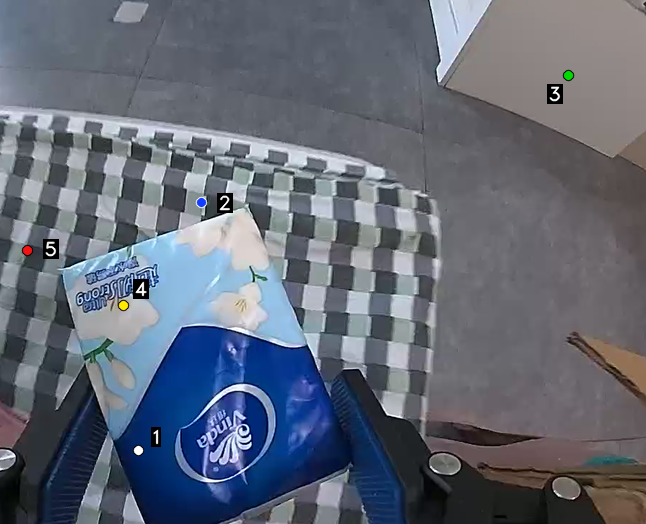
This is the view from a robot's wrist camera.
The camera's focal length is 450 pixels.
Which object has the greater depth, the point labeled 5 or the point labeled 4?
the point labeled 5
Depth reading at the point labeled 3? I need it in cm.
~84.6 centimeters
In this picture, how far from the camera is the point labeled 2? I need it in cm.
~18.2 centimeters
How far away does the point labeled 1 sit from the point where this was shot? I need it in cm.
~8.4 centimeters
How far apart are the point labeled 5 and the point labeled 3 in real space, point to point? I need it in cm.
~107.2 centimeters
